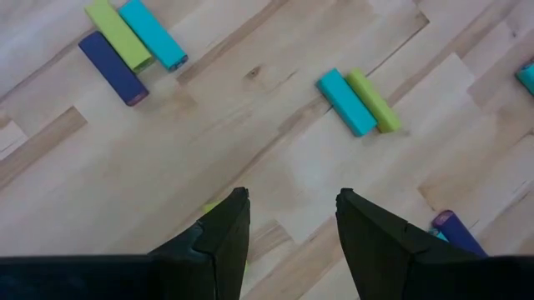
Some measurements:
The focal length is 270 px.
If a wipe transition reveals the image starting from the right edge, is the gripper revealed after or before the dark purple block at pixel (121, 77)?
before
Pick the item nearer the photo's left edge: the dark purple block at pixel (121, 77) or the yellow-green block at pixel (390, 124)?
the dark purple block
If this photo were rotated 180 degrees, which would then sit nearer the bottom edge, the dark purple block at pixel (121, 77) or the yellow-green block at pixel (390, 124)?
the dark purple block
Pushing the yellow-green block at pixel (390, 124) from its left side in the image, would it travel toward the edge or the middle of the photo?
the edge
